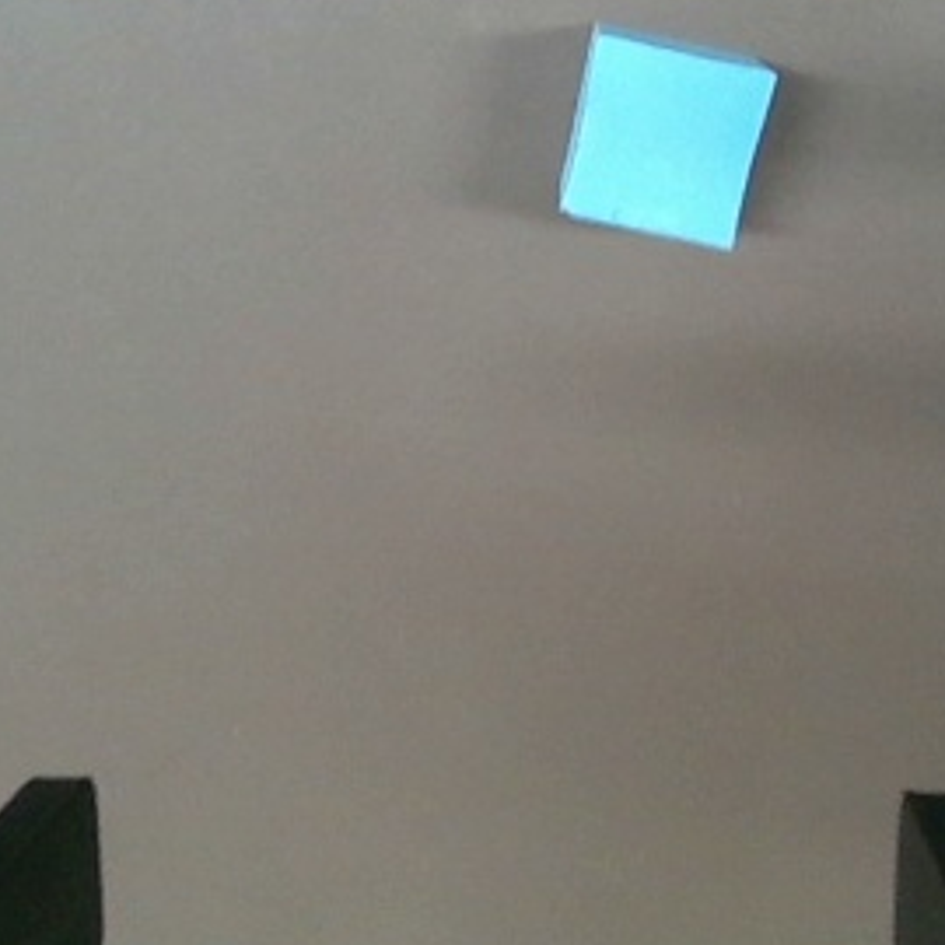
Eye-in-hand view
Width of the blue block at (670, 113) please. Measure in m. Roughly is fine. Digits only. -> 0.06
